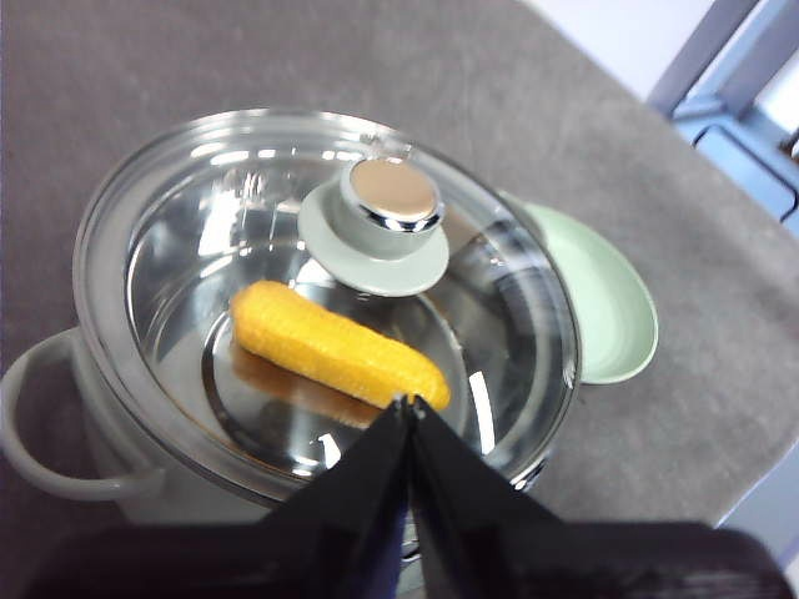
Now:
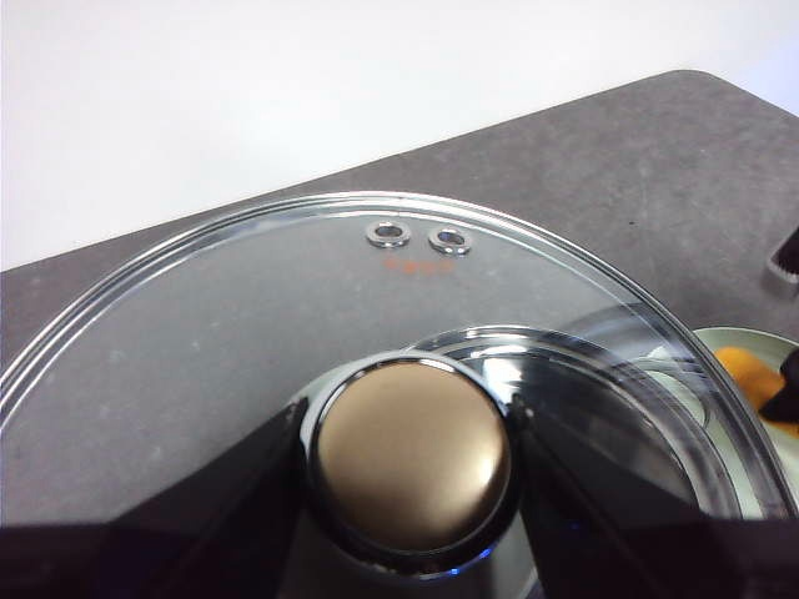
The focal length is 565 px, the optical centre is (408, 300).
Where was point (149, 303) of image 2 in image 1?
out of view
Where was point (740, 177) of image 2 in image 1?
[547, 92]
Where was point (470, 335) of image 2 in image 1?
out of view
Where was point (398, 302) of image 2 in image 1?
out of view
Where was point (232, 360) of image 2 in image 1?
out of view
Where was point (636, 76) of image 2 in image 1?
out of view
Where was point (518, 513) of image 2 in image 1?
on the gripper
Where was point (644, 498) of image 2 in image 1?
on the gripper
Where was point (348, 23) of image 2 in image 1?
out of view
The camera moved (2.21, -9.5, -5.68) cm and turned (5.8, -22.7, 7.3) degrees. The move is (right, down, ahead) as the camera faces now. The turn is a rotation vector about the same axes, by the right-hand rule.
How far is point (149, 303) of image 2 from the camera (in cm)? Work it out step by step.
Same point in image 1: out of view, so can't triangulate
Depth ≈ 17.5 cm
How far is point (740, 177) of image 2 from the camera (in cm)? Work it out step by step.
Same point in image 1: (547, 92)
Lens distortion: small
With the camera's turn undone = (547, 92) rotated by (-5.8, 22.7, -7.3) degrees = (783, 89)
Parallax in y = 89 - 177 = -88 px
Pixels from centre = 89 - 300 = -211 px
Depth = (focal length · move down - pixels from centre · move ahead) / parallax = (565 · (-9.5) - (-211) · (-5.68)) / (-88) = (-5367.5 - 1198.48) / (-88) = -6565.98 / (-88) = 74.6 cm
